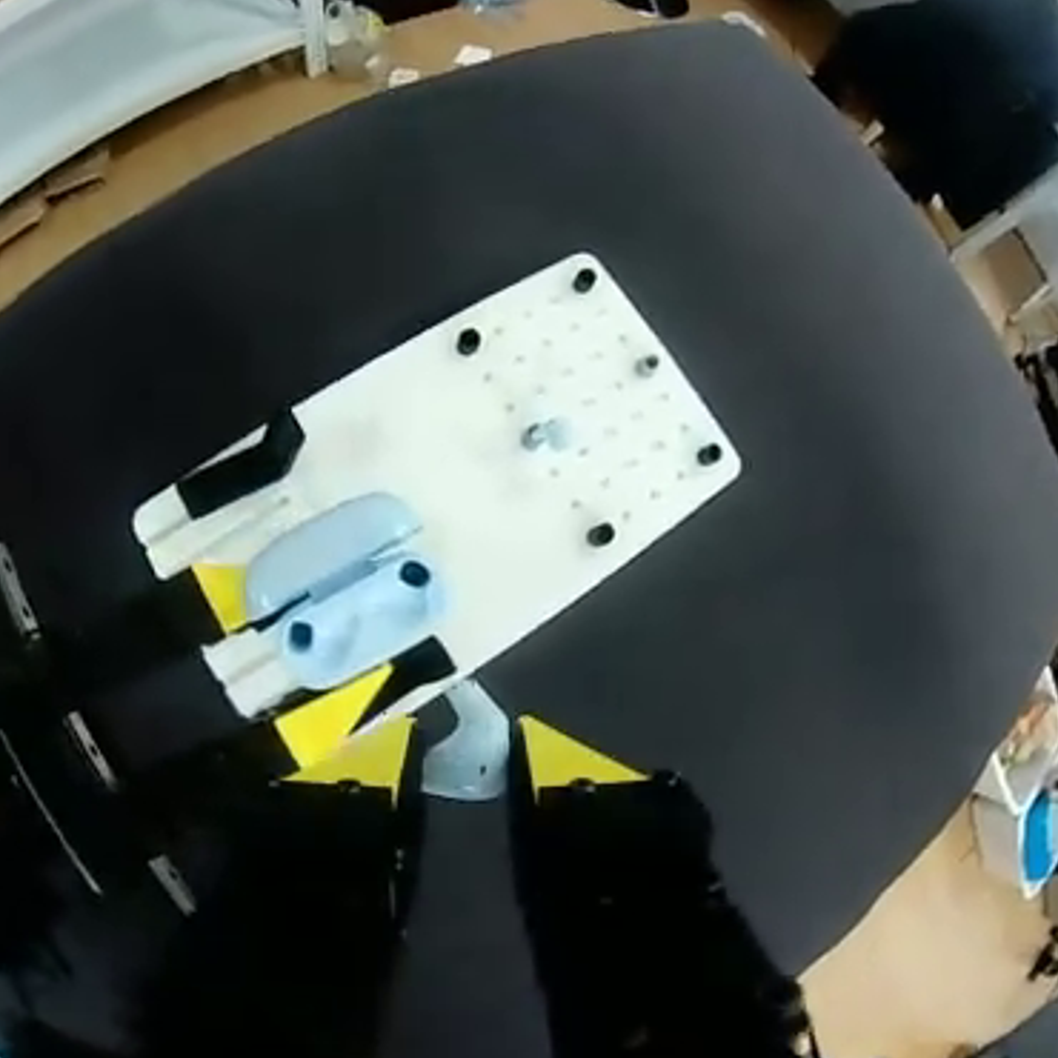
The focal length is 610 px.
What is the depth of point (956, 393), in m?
0.380
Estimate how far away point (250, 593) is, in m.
0.138
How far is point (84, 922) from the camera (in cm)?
23.0
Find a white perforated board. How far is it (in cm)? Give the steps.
Pixel: (421, 427)
Edge pixels: (357, 371), (524, 634)
Apparent size = √((524 − 357)² + (634 − 371)²) = 312 px
True size ≈ 15.9 cm
Depth = focal length × true size / apparent size = 610 × 15.9 / 312 = 31.1 cm
